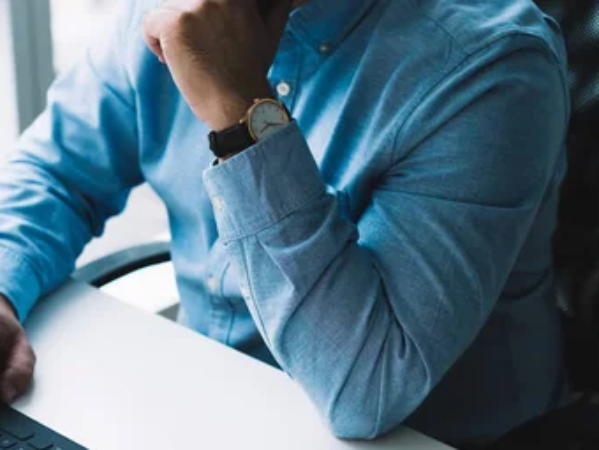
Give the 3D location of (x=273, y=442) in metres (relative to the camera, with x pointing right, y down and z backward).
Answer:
(-0.02, 0.19, -1.08)

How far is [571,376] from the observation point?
4.69ft

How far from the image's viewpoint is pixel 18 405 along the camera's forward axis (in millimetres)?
1138

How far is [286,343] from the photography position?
3.70 feet

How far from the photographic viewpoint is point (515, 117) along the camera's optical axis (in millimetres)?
1172

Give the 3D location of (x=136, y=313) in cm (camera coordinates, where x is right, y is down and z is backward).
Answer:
(-17, 9, -130)

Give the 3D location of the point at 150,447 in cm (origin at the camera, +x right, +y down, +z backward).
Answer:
(-13, 19, -107)

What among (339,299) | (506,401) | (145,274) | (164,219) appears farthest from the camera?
(164,219)

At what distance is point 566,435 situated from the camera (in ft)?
3.90

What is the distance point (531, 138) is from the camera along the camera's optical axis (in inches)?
46.4

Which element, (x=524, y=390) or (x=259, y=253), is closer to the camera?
(x=259, y=253)

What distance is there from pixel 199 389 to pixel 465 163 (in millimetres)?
325

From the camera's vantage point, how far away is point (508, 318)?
1.31m

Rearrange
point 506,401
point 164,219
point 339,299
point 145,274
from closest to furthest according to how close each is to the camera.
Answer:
point 339,299
point 506,401
point 145,274
point 164,219

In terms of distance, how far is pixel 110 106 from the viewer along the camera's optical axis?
147 cm

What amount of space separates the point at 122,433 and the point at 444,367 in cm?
30

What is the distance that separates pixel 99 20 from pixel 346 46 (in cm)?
138

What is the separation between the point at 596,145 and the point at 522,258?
0.51ft

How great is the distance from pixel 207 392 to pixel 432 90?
36 cm

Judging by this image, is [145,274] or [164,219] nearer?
[145,274]

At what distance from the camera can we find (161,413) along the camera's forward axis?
1.12 meters

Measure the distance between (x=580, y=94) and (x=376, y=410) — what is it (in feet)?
1.60

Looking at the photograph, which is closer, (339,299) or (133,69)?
(339,299)
